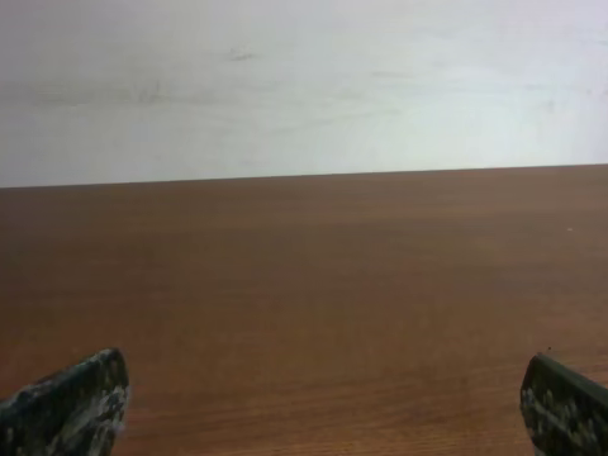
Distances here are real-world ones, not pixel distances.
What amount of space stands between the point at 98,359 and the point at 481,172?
0.634 meters

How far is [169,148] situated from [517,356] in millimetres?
514

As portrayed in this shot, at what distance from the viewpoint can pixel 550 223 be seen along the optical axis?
1.582 ft

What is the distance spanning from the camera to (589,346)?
313 mm

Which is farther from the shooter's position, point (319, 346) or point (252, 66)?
point (252, 66)

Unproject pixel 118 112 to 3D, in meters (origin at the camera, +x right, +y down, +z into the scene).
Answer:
(-0.253, -0.159, 0.580)

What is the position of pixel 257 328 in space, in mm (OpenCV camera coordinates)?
(-38, 85, 351)

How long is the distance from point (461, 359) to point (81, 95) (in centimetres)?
56.4

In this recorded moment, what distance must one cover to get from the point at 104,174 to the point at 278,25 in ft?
1.078

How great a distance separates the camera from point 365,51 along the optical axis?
21.56 inches

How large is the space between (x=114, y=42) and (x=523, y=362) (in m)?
0.579

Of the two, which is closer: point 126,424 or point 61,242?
point 126,424

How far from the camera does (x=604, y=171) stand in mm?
613

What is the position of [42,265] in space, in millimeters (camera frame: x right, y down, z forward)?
(-272, 39, 447)

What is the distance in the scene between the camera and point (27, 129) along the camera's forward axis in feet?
1.924

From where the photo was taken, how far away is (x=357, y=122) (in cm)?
59.5

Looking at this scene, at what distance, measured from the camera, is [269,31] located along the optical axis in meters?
0.534

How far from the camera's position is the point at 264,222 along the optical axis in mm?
511

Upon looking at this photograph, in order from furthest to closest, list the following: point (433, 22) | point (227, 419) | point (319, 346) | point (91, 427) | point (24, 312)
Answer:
1. point (433, 22)
2. point (24, 312)
3. point (319, 346)
4. point (227, 419)
5. point (91, 427)

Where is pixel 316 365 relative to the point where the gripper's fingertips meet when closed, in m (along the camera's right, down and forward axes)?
(0.004, 0.071, 0.218)

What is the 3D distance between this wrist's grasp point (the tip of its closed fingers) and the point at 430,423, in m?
0.211

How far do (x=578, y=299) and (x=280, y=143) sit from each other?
1.391 ft

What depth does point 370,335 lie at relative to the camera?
338 millimetres

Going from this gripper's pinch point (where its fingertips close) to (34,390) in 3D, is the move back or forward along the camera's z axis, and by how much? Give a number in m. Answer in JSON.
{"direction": "back", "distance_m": 0.021}

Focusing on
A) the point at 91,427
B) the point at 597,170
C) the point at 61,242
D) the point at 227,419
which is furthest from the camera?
the point at 597,170

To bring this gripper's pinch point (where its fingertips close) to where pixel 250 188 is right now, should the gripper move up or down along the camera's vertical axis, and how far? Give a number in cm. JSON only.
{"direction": "up", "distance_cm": 9.1}

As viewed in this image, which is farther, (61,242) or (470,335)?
(61,242)
